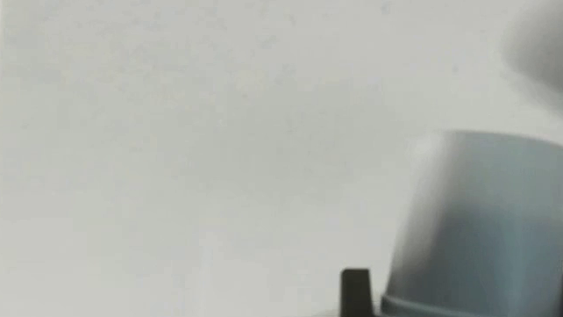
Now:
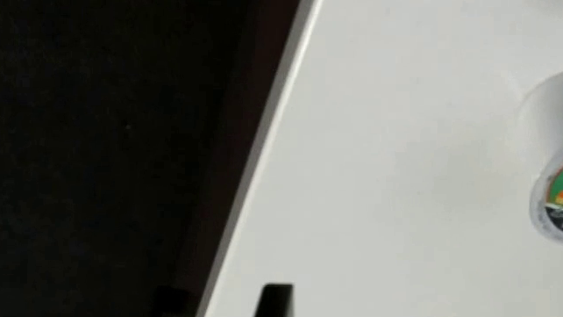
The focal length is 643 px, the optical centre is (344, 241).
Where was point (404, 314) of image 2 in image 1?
[248, 234]
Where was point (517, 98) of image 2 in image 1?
out of view
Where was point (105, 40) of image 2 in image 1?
out of view
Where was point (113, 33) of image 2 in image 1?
out of view
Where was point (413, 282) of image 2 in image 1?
[254, 201]
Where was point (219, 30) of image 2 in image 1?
out of view
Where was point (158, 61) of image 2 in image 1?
out of view
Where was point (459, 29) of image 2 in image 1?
out of view
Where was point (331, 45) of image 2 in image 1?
out of view
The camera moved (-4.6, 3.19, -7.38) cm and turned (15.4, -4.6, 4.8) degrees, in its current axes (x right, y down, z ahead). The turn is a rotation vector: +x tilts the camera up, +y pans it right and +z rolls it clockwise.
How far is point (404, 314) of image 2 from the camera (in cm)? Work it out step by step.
Same point in image 1: (248, 234)
Lens distortion: small
Without the rotation = (248, 234) rotated by (-15.4, 4.6, -4.8) degrees = (305, 416)
Parallax in y = 416 - 314 = 102 px
Pixels from centre = 416 - 241 = 175 px
Depth = (focal length · move down - pixels from centre · move ahead) / parallax = (643 · 3.19 - 175 · (-7.38)) / 102 = (2051.17 - (-1291.5)) / 102 = 3342.67 / 102 = 32.8 cm
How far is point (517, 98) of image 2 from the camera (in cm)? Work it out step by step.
Same point in image 1: out of view, so can't triangulate
Depth ≈ 24.1 cm
